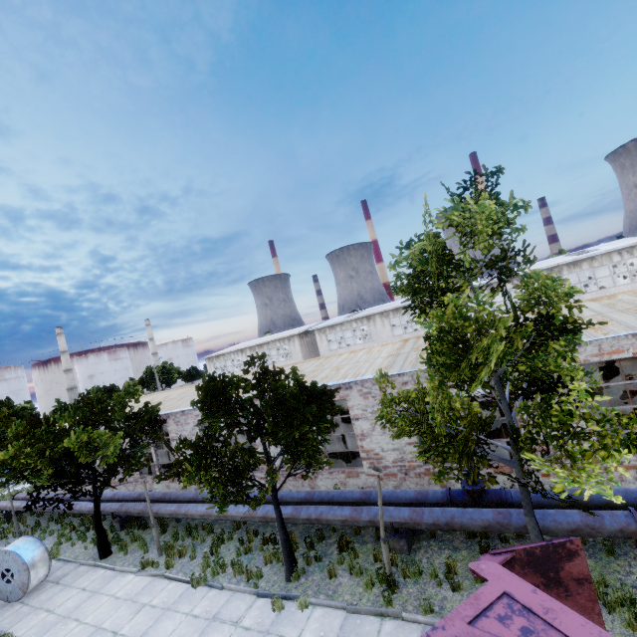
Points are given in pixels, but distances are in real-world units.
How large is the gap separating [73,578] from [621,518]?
19371mm

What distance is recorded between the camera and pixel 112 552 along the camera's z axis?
14523 millimetres

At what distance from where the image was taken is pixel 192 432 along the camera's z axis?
724 inches

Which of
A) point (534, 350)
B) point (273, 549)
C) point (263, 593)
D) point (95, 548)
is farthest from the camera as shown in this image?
point (95, 548)

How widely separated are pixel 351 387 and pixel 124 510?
13.3 meters

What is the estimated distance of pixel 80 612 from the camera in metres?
11.1

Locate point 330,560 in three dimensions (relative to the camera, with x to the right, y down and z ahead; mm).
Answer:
(410, 7996, 10508)

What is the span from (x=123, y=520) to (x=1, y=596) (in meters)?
4.67

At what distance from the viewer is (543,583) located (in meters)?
5.19

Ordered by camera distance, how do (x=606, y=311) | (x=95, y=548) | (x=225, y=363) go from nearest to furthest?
(x=606, y=311), (x=95, y=548), (x=225, y=363)

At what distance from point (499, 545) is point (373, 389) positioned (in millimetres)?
6273

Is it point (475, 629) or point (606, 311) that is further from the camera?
point (606, 311)

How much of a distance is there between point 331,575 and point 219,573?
426 centimetres

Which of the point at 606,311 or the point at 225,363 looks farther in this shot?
the point at 225,363

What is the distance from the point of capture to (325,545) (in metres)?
11.3

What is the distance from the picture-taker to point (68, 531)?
59.1 ft

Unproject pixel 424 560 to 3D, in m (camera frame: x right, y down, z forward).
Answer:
(3.17, 7.24, 9.52)

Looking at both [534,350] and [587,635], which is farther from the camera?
[534,350]

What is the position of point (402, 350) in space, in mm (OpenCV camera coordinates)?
(4254, 1636, 16109)

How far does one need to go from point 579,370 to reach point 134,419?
16525mm

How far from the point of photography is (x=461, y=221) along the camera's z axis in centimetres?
691

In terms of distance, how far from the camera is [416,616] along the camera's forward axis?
25.3 feet

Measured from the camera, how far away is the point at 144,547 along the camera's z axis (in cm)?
1380
